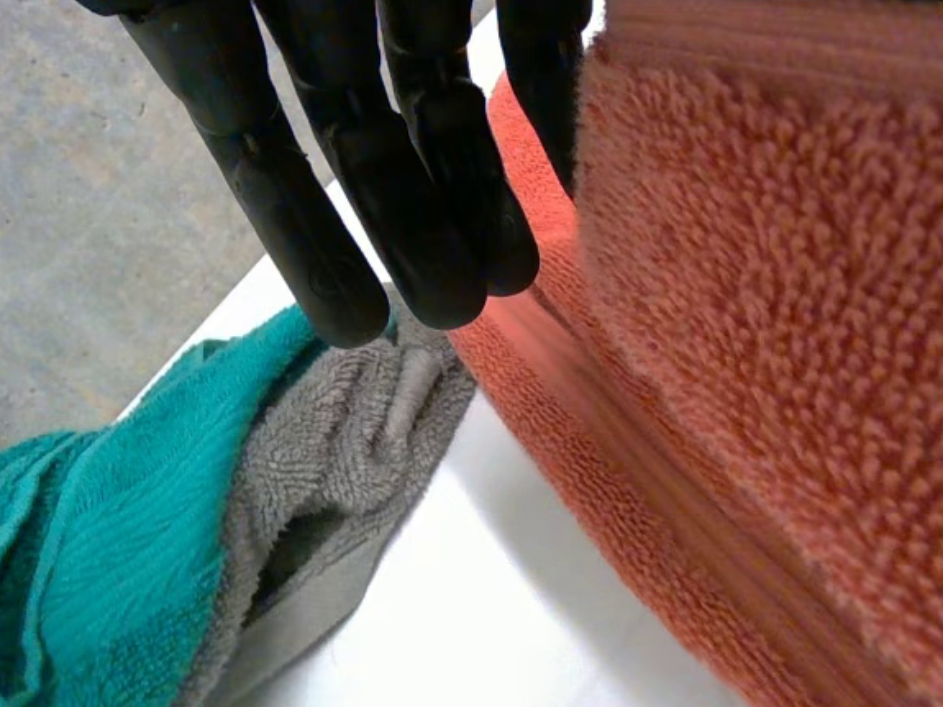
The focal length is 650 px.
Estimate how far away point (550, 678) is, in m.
0.165
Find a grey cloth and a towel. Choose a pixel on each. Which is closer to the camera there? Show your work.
Grey cloth: pixel (341, 456), depth ≈ 21.7 cm
Towel: pixel (159, 533), depth ≈ 18.6 cm
Depths: 18.6 < 21.7
Closer: towel
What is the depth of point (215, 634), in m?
0.190
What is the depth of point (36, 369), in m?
0.552
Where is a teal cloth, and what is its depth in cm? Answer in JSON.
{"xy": [109, 551], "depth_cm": 18.3}
